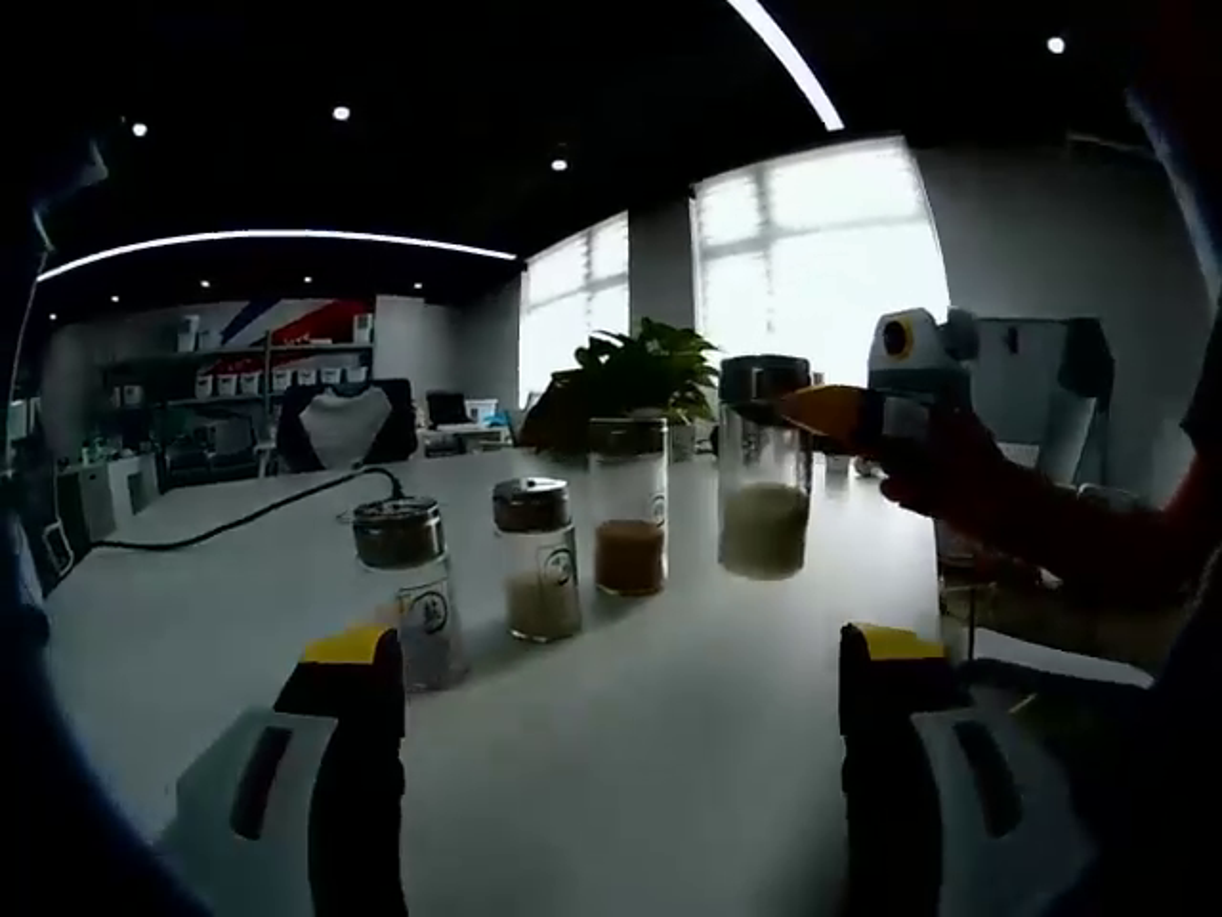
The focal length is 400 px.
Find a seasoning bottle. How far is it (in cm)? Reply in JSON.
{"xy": [531, 516], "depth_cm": 20.0}
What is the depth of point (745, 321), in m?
2.444
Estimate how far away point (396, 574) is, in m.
0.145
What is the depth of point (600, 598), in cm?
26.4
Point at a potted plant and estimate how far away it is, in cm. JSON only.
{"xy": [655, 371], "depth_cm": 94.7}
